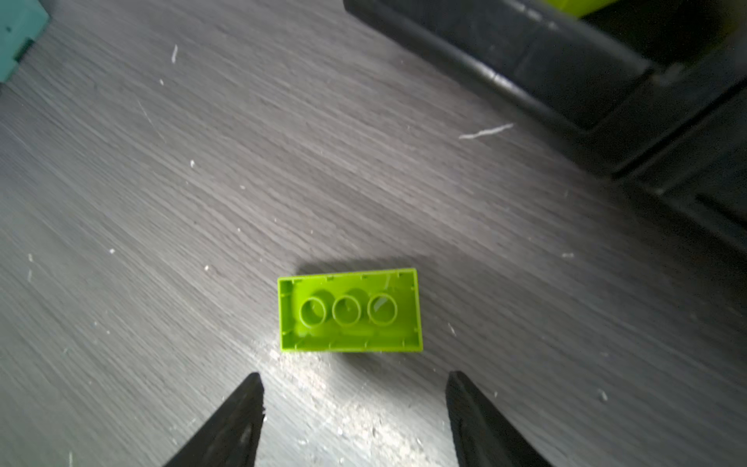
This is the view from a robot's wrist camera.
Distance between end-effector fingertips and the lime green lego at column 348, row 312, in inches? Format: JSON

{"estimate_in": 1.2}

